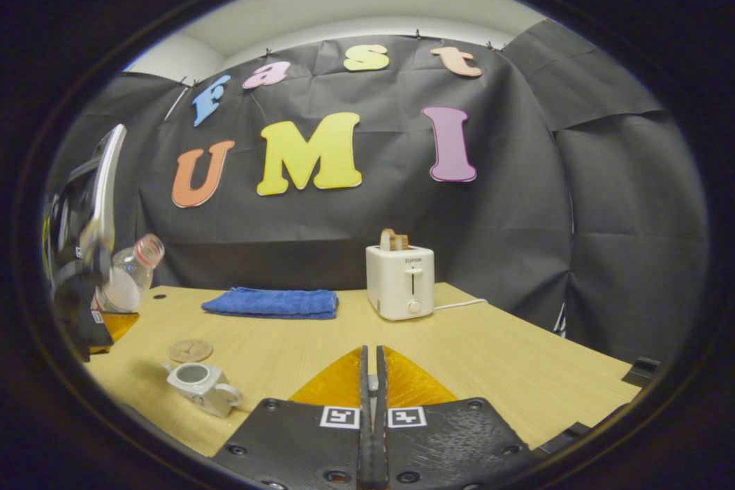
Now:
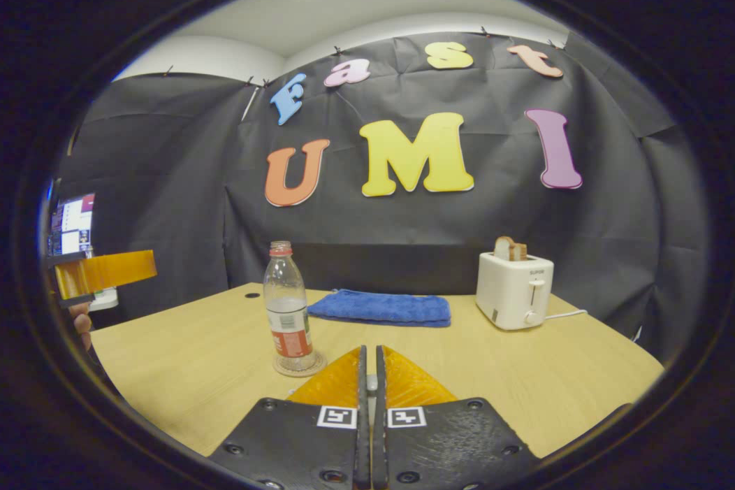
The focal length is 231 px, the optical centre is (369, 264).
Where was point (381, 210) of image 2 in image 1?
[274, 208]
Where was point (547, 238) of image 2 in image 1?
[439, 230]
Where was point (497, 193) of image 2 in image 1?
[384, 188]
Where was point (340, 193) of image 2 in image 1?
[238, 193]
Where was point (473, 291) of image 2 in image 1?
[364, 285]
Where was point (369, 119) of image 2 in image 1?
[272, 121]
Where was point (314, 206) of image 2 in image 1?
[213, 206]
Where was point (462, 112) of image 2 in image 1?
[361, 111]
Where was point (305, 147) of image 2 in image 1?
[212, 149]
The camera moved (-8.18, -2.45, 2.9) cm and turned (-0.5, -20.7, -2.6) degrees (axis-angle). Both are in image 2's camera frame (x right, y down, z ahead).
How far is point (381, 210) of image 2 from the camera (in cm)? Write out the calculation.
Same point in image 1: (274, 208)
Lens distortion: too large to triangulate
Depth ≈ 72.9 cm
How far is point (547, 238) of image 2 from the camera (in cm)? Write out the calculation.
Same point in image 1: (439, 230)
Lens distortion: too large to triangulate
Depth ≈ 53.8 cm
